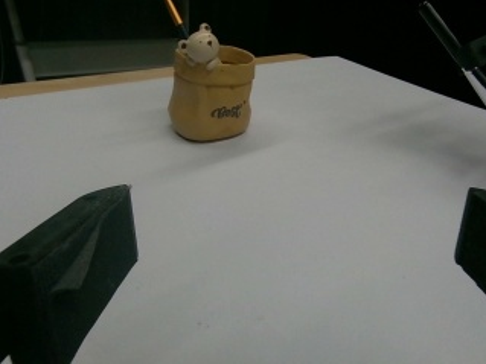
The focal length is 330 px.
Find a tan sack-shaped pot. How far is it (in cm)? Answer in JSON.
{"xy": [209, 107], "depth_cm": 30.7}
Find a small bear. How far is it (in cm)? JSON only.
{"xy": [200, 47], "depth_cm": 27.2}
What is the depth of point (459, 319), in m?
0.199
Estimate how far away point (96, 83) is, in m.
0.473
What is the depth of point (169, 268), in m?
0.200
